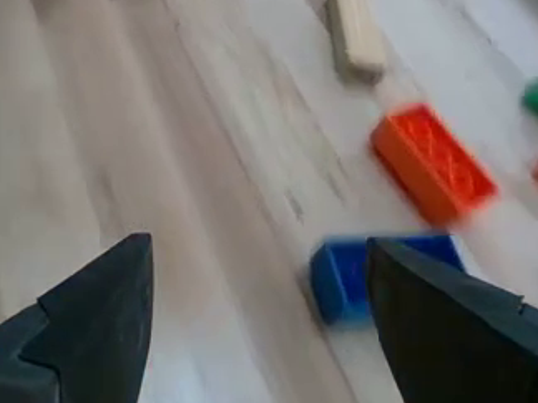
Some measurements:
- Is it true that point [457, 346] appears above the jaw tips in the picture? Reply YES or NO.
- NO
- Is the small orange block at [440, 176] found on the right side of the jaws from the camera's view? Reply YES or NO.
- YES
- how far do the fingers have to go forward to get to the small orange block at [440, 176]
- roughly 15.4 cm
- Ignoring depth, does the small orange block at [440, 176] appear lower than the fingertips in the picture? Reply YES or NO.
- NO
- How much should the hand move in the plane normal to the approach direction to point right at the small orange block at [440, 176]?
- 10.2 cm to the right, 4.4 cm down
